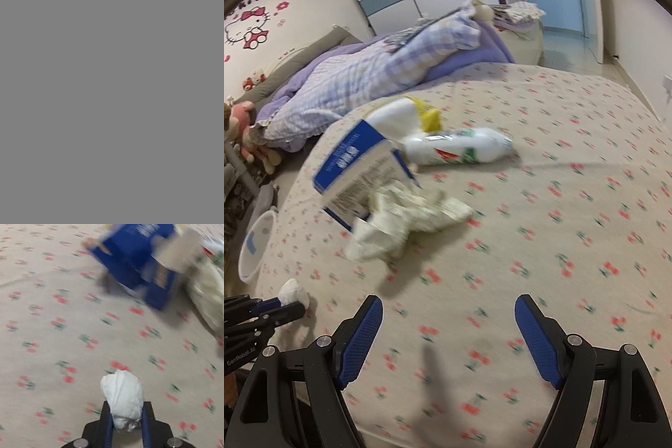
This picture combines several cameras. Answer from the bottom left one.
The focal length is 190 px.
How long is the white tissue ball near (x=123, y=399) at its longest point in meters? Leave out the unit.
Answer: 0.037
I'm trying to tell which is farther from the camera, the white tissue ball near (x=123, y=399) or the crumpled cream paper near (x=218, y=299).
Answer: crumpled cream paper
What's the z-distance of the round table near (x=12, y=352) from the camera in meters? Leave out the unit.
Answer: 0.145
